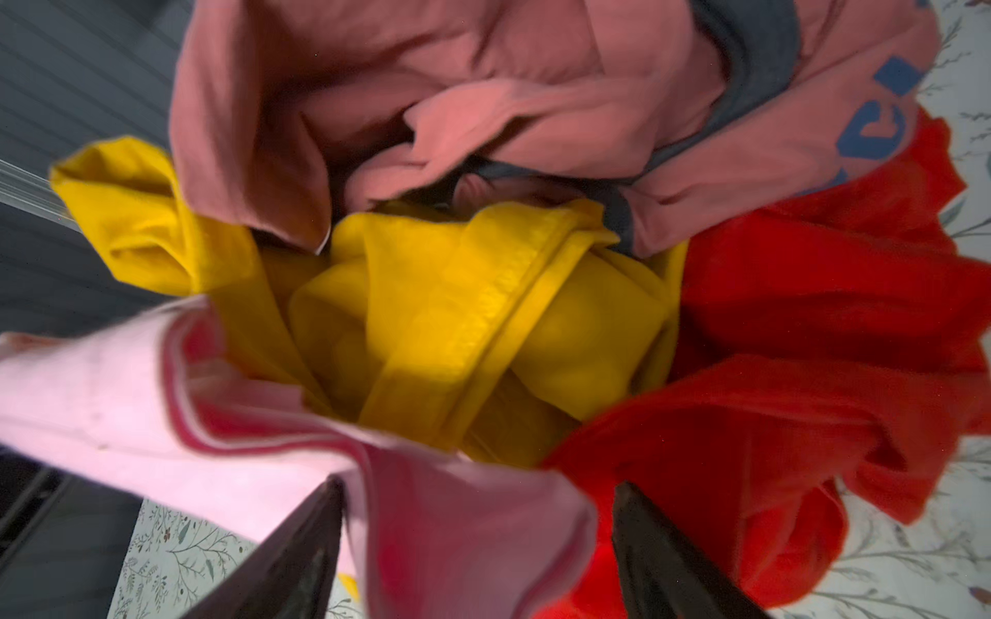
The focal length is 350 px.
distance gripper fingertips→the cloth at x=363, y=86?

12.7 cm

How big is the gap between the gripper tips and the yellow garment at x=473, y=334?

4.3 cm

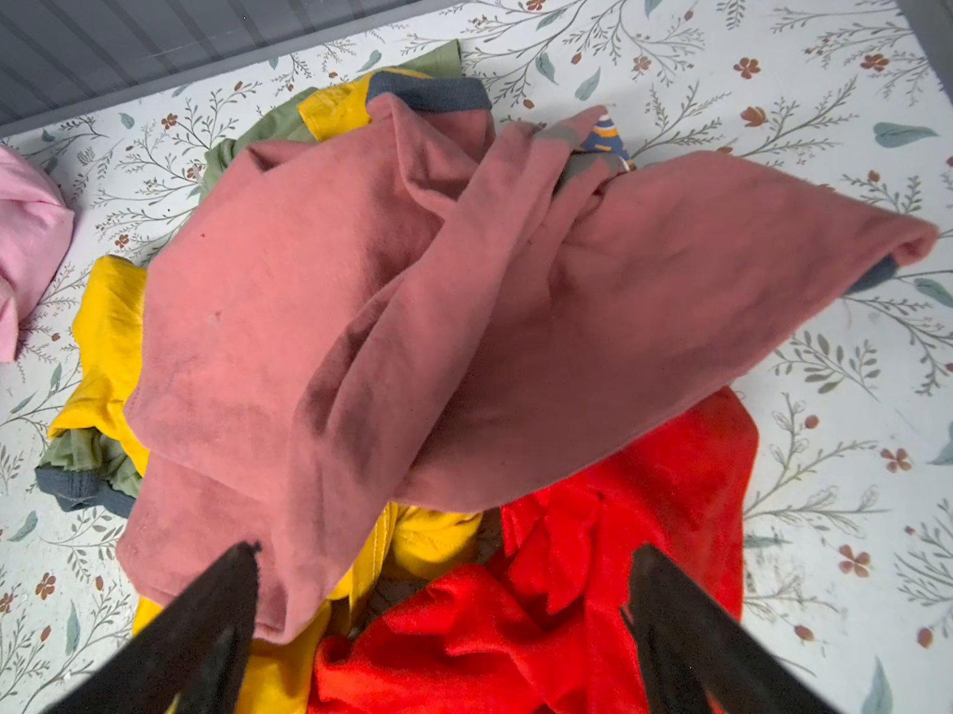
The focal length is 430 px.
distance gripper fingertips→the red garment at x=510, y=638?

12.7 cm

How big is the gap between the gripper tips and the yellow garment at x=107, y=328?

32.6 cm

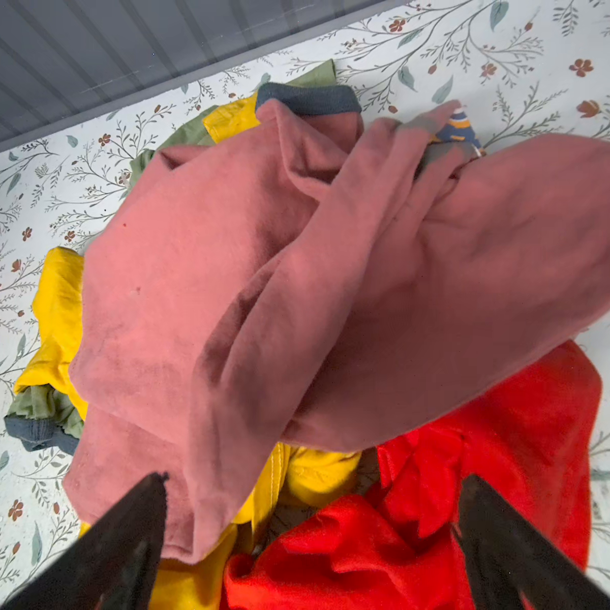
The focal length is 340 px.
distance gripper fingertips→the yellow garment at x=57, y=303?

31.4 cm

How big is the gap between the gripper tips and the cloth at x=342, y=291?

6.4 cm

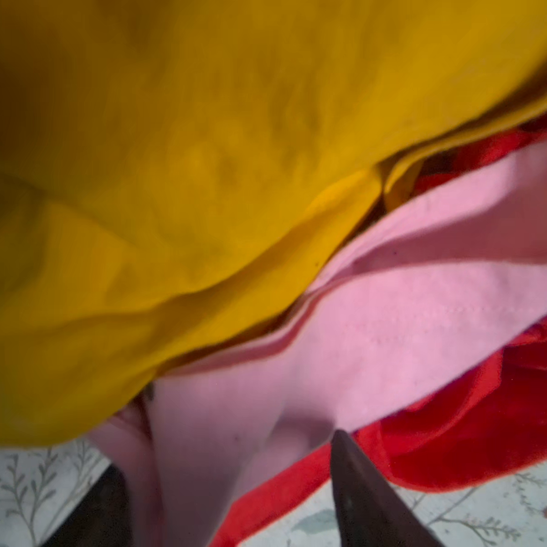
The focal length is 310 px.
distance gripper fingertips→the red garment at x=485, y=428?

12.0 cm

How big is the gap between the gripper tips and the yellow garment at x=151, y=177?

7.9 cm

